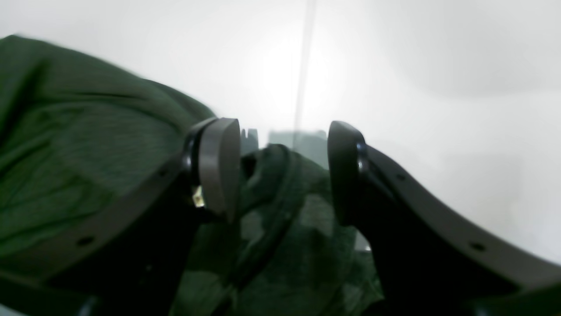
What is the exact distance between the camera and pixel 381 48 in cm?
15.8

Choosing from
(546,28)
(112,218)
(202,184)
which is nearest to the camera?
(112,218)

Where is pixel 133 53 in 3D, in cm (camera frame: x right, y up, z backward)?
(-10.2, 7.2, -16.5)

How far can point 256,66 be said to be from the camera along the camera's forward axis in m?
0.16

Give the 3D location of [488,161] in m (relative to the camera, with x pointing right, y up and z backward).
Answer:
(0.145, -0.002, -0.167)

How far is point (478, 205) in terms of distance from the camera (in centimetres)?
17.2

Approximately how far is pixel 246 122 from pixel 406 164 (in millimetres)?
117

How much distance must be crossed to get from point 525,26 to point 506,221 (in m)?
0.13

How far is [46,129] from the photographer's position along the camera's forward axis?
0.514ft

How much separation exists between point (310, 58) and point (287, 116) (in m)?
0.04

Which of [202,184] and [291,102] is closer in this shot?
[202,184]

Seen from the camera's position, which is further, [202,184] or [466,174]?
[466,174]

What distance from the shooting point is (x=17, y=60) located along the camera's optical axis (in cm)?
15.3

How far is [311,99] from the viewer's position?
0.17m

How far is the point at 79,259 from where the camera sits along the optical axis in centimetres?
4.8

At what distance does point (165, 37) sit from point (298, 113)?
0.10m

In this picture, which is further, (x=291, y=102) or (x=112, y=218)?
(x=291, y=102)

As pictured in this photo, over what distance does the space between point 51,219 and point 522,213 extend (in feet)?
1.07

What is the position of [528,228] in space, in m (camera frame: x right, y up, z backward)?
(0.182, -0.052, -0.174)

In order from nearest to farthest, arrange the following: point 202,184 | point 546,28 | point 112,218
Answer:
point 112,218
point 202,184
point 546,28

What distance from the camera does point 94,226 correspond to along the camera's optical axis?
2.26 inches

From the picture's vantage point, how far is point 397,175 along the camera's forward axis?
0.07 metres

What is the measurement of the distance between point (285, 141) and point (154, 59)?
107mm
